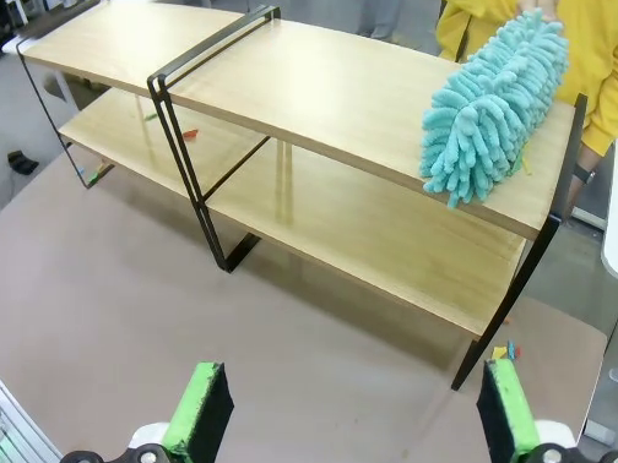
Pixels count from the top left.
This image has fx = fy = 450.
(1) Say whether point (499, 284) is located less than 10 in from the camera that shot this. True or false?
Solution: false
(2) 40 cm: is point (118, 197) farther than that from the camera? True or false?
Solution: true
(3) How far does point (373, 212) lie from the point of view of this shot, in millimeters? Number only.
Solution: 538
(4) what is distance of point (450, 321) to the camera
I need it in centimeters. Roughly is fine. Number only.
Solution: 43
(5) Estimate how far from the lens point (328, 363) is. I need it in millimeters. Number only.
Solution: 593
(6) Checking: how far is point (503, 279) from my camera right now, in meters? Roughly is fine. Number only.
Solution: 0.46
